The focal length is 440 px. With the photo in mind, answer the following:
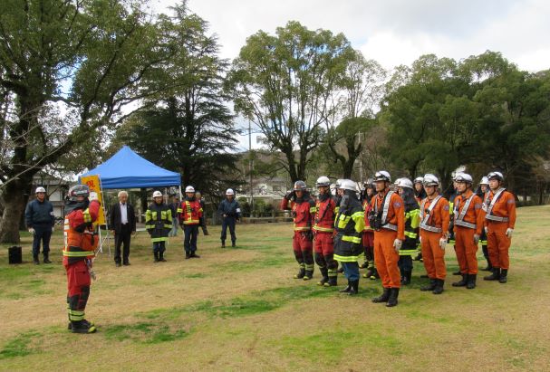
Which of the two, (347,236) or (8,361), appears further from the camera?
(347,236)

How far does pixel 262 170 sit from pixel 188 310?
27.6m

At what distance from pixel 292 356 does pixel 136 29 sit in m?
14.7

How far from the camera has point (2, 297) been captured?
27.2 ft

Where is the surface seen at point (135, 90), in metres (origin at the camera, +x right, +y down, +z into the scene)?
(-5.80, -3.95, 18.38)

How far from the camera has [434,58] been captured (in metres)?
37.2

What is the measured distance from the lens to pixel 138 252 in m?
14.9

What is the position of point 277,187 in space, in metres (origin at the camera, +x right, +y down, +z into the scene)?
(0.41, 0.27, 66.12)

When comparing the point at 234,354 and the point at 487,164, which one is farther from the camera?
the point at 487,164

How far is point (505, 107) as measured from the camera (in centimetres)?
3869

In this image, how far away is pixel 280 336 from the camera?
5.49m

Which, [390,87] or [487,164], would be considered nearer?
[390,87]

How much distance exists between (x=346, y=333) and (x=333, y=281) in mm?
2864

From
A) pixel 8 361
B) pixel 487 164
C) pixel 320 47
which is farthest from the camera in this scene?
pixel 487 164

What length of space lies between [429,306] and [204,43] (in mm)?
29724

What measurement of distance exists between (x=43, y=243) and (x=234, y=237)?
5912 mm

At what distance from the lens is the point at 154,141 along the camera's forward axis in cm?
3172

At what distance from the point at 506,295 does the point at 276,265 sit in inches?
212

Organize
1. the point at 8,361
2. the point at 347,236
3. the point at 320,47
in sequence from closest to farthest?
the point at 8,361
the point at 347,236
the point at 320,47

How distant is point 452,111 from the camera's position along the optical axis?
112 ft

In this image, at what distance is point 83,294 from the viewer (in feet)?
19.4

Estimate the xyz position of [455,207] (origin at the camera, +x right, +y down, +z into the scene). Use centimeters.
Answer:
(334, 40, 819)

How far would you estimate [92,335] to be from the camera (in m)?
5.76
